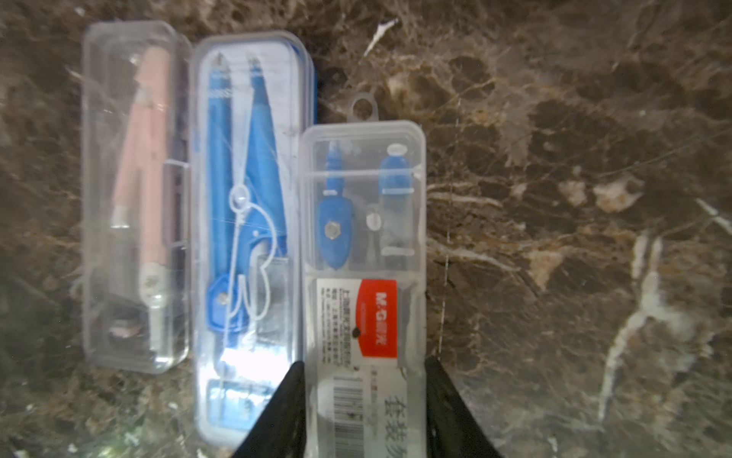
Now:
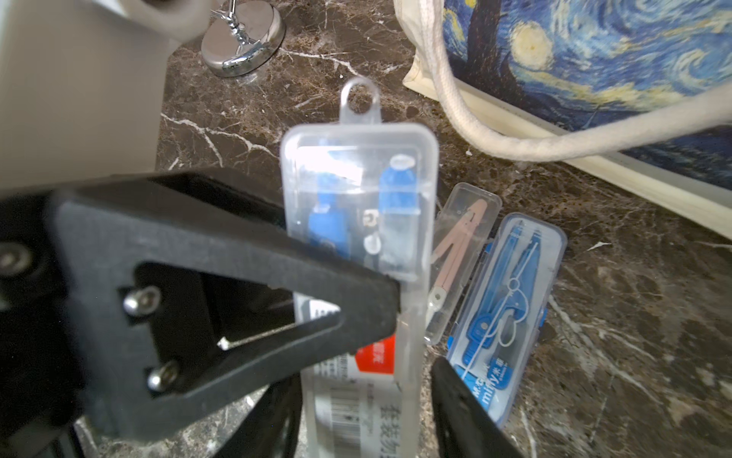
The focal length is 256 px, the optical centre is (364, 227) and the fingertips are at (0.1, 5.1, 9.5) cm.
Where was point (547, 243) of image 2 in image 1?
[274, 80]
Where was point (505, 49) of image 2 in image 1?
out of view
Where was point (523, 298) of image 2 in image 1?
[264, 216]
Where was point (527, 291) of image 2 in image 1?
[266, 198]
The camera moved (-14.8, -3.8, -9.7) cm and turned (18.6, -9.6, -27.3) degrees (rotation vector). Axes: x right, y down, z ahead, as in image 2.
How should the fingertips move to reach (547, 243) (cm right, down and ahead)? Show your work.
Match in image 1: (274, 80)
Lens distortion: small
With the camera's turn undone = (274, 80) rotated by (-18.6, 9.6, 27.3) degrees = (374, 164)
Disparity in x = 374 - 547 = -173 px
Pixels from centre = 374 - 364 = 10 px
Depth = (focal length * move right - pixels from centre * move ahead) / disparity = (256 * (-14.8) - 10 * (-9.7)) / (-173) = (-3788.8 - (-97)) / (-173) = -3691.8 / (-173) = 21.3 cm
Right of the camera = (x - centre x) * depth / focal length = (547 - 364) * 21.3 / 256 = 15.2 cm
Down from the camera = (y - centre y) * depth / focal length = (243 - 227) * 21.3 / 256 = 1.3 cm
Offset = (right, down, depth) - fingertips = (15.2, 1.3, 21.3) - (0.1, 5.1, 9.5) = (15.1, -3.8, 11.8) cm
Between the fingers? no
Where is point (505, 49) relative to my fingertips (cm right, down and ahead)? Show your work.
Match in image 1: out of view, so can't triangulate
Estimated depth ≈ 17.7 cm
Right of the camera ≈ 9.8 cm
Down from the camera ≈ -11.5 cm
Offset = (right, down, depth) - fingertips = (9.8, -11.5, 17.7) - (0.1, 5.1, 9.5) = (9.7, -16.6, 8.2) cm
Between the fingers? no
